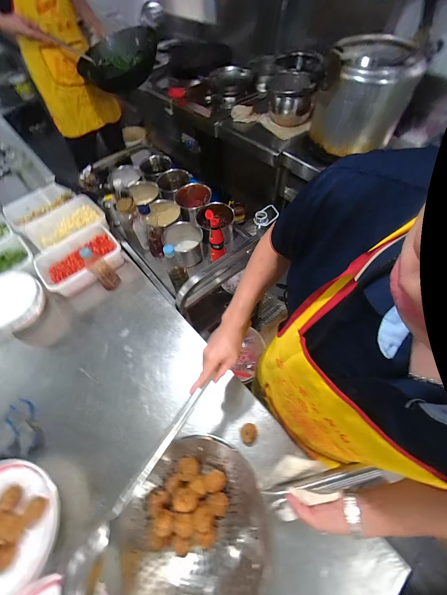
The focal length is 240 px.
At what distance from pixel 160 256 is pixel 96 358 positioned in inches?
17.99

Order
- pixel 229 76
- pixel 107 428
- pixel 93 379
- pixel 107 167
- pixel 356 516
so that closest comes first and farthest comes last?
1. pixel 356 516
2. pixel 107 428
3. pixel 93 379
4. pixel 107 167
5. pixel 229 76

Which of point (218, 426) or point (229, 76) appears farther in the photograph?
point (229, 76)

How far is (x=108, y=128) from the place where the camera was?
1725 mm

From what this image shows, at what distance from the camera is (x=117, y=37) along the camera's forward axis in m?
1.248

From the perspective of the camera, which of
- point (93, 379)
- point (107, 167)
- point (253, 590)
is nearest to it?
point (253, 590)

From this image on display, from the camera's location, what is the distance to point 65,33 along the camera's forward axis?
4.113 feet

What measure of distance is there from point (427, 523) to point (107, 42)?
7.025ft

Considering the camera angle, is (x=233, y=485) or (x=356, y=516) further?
(x=233, y=485)

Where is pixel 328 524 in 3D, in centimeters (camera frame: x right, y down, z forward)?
(17.9, 38.7, 41.5)

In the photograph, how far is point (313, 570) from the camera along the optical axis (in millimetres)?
498

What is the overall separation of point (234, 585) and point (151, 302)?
0.692 metres

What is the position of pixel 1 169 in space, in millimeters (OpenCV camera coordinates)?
(-1131, -653, 1240)

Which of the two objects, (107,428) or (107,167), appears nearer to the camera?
(107,428)

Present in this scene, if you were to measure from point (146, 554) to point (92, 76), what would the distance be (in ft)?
6.573

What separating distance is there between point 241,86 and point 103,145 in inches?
42.93

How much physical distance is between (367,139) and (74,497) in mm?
1564

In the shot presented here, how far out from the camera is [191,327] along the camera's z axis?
2.509 ft

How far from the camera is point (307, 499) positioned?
0.431m

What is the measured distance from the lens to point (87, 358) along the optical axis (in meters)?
0.738

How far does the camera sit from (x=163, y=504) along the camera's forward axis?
1.678 ft

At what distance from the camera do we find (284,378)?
1.373 feet

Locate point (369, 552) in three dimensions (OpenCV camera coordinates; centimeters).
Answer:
(29.5, 51.6, 49.2)
